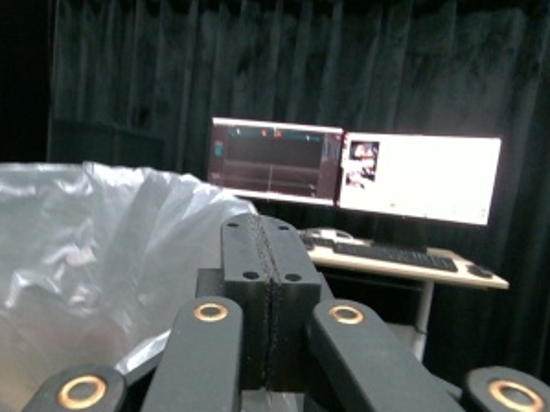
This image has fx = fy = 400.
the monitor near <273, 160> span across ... 0.34 m.
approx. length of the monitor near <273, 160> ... 0.59 m.
